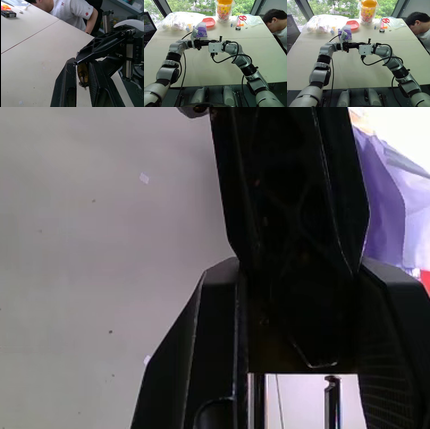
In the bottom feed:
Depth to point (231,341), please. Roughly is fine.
7 centimeters
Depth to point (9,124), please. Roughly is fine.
18 centimeters
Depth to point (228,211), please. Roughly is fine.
9 centimeters
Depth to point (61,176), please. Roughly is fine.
20 centimeters
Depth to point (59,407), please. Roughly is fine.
17 centimeters
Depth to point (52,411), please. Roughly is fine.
17 centimeters
